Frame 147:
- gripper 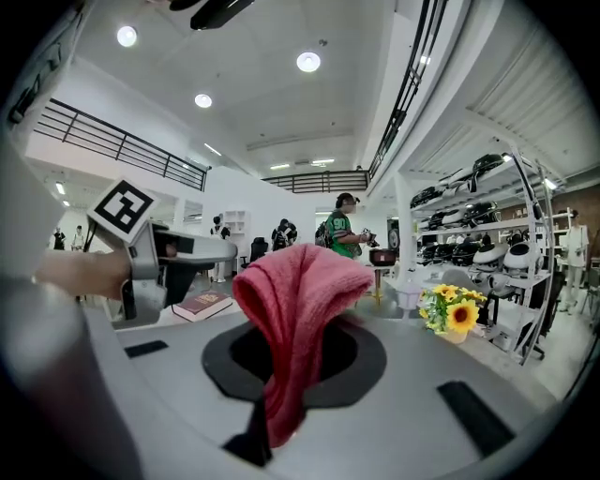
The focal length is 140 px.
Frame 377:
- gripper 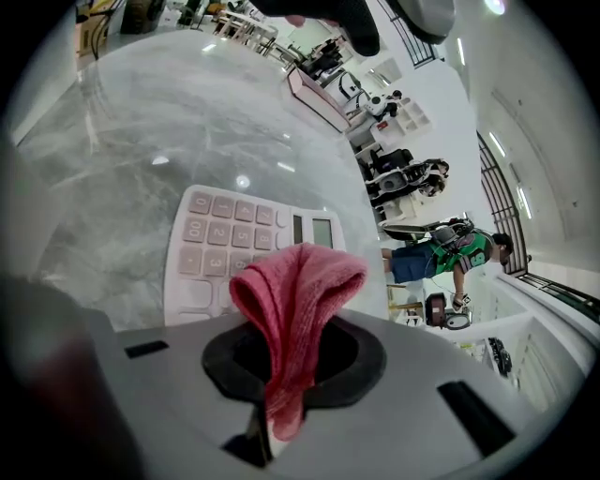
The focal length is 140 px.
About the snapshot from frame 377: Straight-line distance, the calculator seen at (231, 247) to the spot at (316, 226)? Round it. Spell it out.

eight centimetres

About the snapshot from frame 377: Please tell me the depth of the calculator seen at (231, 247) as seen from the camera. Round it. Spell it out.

ten centimetres

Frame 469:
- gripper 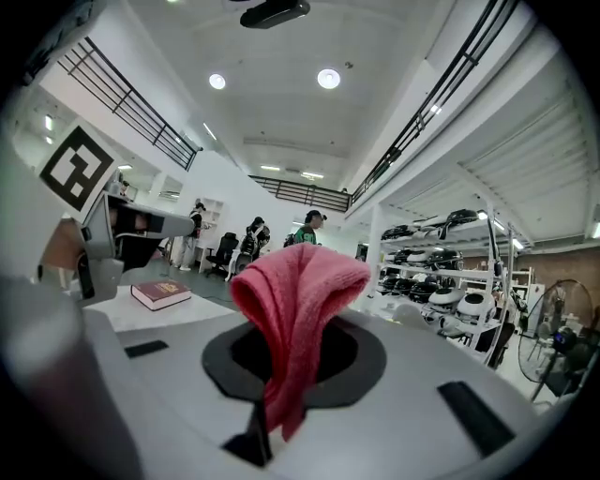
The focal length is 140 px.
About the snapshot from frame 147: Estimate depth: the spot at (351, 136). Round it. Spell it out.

five hundred forty-six centimetres

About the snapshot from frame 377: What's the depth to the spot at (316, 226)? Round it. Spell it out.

fourteen centimetres

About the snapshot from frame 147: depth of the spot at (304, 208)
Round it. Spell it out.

three hundred seventy-two centimetres

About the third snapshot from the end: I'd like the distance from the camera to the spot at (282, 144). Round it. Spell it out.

six hundred twenty-seven centimetres

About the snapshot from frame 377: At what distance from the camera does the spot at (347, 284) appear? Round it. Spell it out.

seven centimetres

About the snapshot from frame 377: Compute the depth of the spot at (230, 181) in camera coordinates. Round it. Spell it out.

thirteen centimetres

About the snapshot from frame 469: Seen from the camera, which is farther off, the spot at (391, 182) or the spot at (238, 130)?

the spot at (238, 130)

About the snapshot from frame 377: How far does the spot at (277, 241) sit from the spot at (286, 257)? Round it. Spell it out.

three centimetres

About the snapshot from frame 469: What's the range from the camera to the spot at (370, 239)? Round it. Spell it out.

two hundred sixty-four centimetres

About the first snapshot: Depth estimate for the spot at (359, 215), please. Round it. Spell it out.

five hundred forty-four centimetres

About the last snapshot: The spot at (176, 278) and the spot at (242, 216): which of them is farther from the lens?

the spot at (242, 216)

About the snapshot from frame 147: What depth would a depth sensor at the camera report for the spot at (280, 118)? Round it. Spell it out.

four hundred sixty-seven centimetres

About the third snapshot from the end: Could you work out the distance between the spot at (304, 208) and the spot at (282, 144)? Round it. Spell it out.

four hundred sixty-three centimetres

